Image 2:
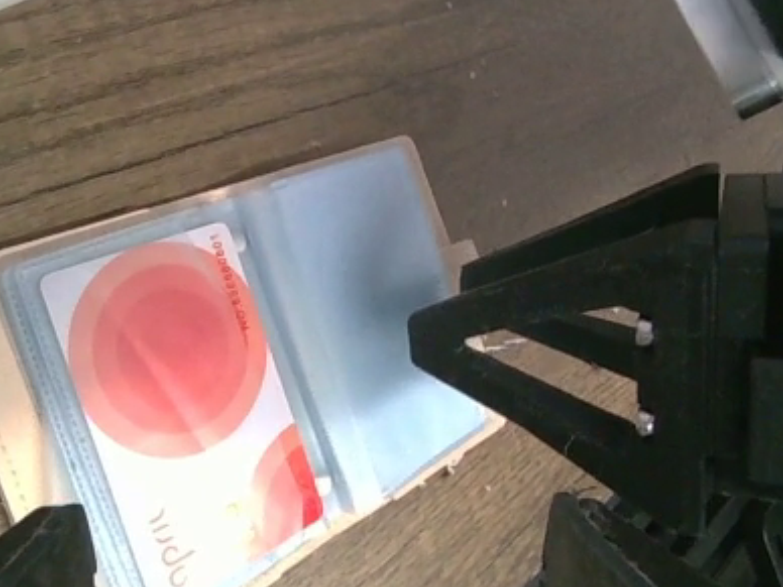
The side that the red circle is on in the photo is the left.
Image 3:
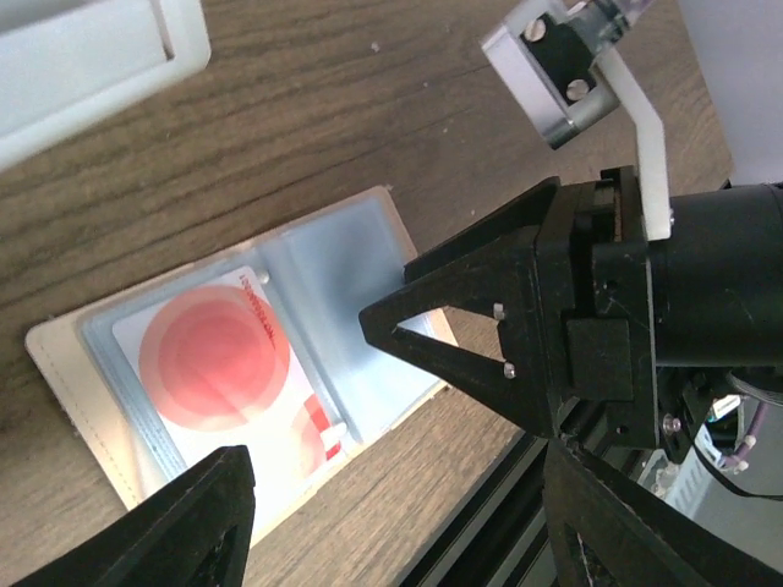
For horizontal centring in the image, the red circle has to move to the right.
